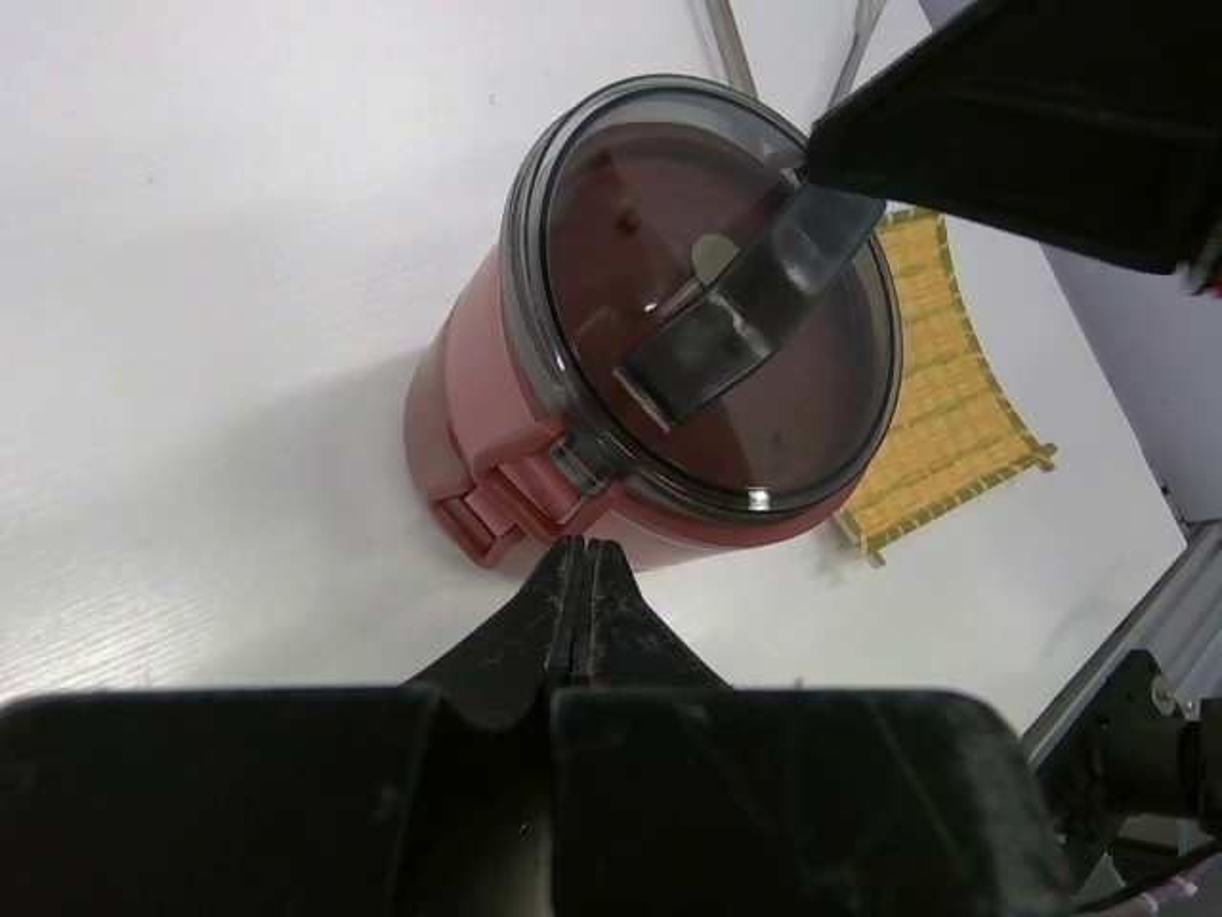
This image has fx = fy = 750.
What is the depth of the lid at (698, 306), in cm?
22.5
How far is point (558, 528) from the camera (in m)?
0.21
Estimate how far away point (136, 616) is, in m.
0.29
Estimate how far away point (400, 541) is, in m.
0.34
